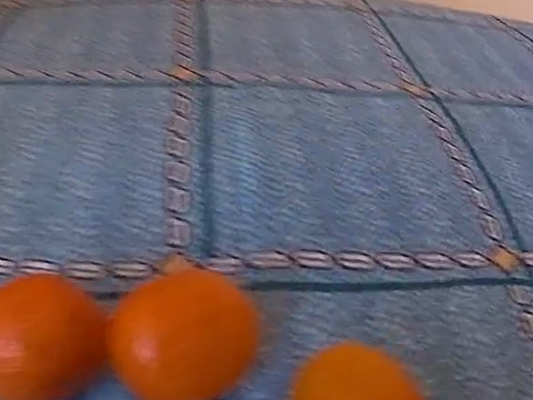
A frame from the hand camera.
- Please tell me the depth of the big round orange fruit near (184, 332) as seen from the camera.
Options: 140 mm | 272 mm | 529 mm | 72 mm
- 140 mm
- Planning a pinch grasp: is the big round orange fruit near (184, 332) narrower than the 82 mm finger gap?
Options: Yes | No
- Yes
